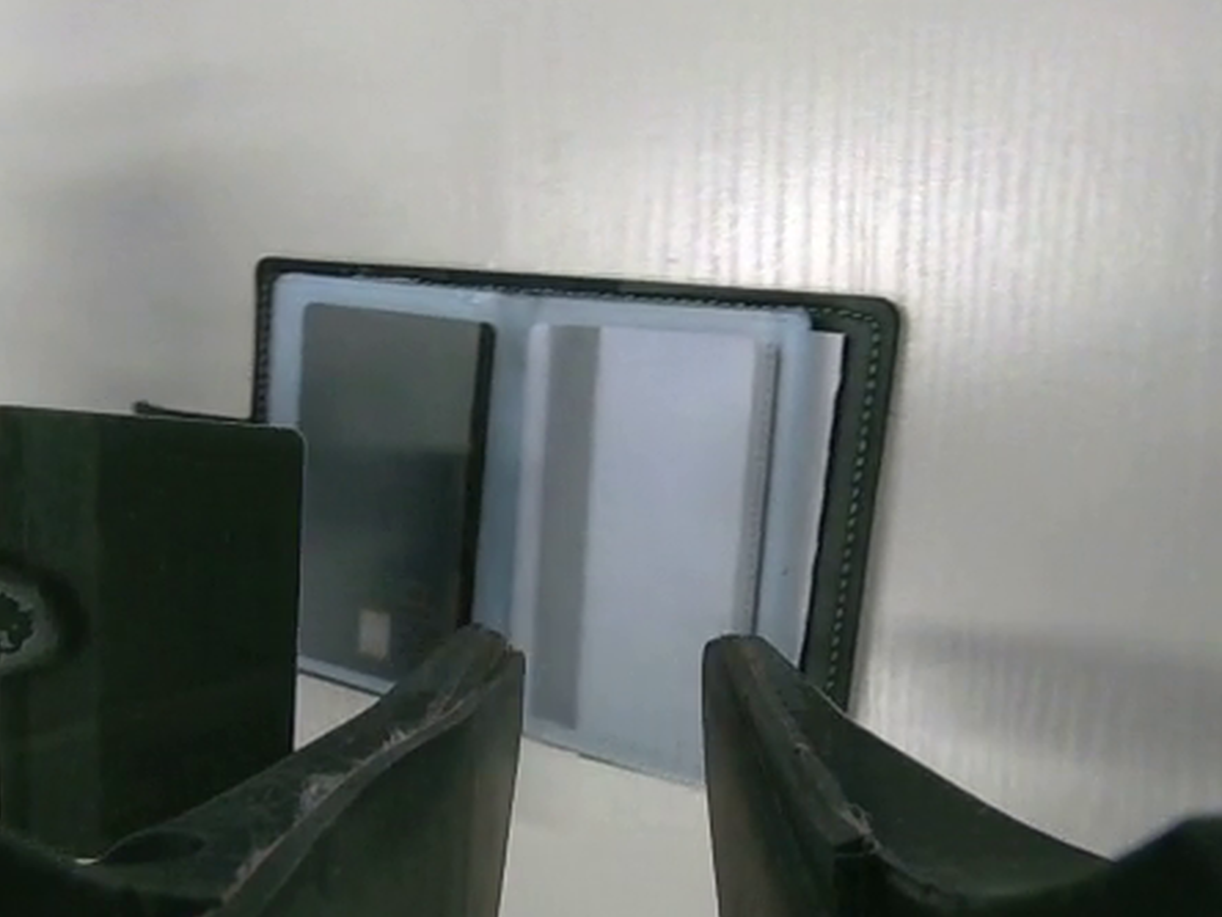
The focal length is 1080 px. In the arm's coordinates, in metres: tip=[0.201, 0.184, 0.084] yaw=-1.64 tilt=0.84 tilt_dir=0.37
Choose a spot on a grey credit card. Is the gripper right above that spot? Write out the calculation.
Grey credit card: at (397, 386)
Where the gripper would land: (769, 576)
Error right in the image: about -0.087 m
Error up in the image: about 0.036 m
Image right, in the arm's axes = (cos(yaw), sin(yaw)) = (cos(-1.64), sin(-1.64)) = (-0.069, -0.998)
Image up, in the arm's axes = (-sin(yaw), cos(yaw)) = (0.998, -0.069)
Move = error right * image right + error up * image up = -0.087 * (-0.069, -0.998) + 0.036 * (0.998, -0.069) = (0.042, 0.084) m
New position = tip + move = (0.201, 0.184) + (0.042, 0.084) = (0.243, 0.268) m
Distance to move = sqrt(0.042^2 + 0.084^2) = 0.094 m
Lined up (within 0.02 m)? 0.094 >= 0.02, so no
